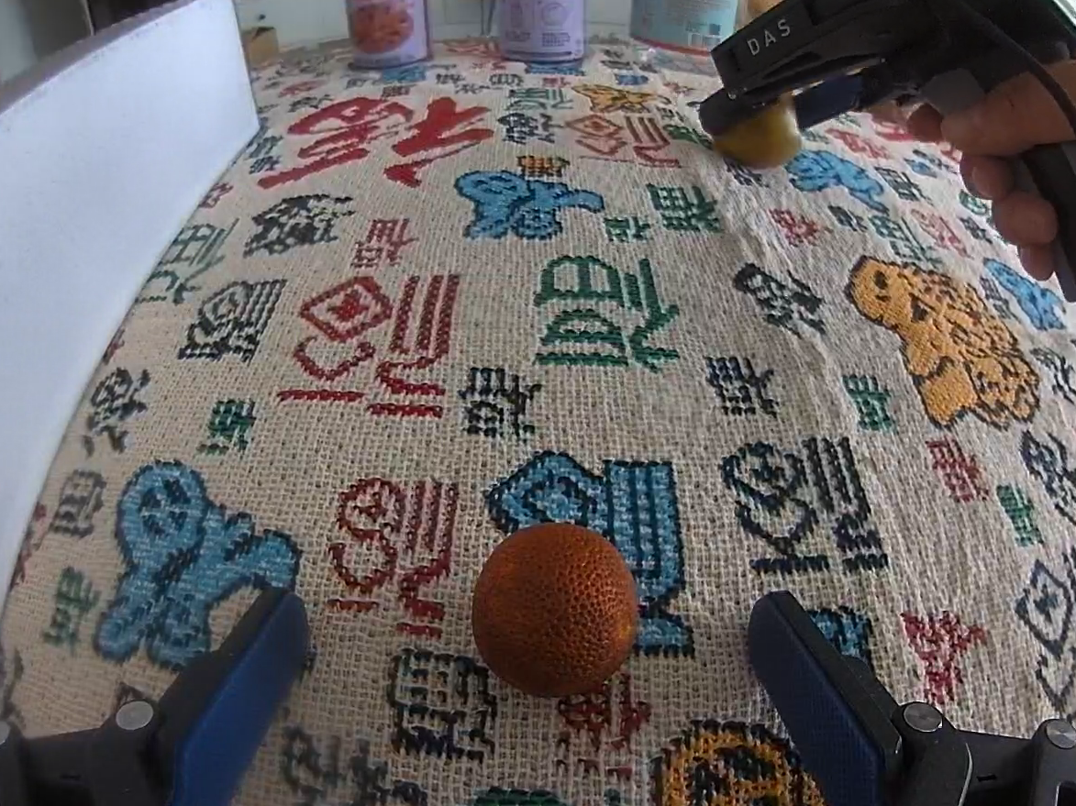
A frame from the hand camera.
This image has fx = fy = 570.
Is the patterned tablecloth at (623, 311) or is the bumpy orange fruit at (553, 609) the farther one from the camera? The patterned tablecloth.
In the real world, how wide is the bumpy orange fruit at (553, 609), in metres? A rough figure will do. About 0.03 m.
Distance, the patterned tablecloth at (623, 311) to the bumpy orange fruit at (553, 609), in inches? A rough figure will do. About 4 in.
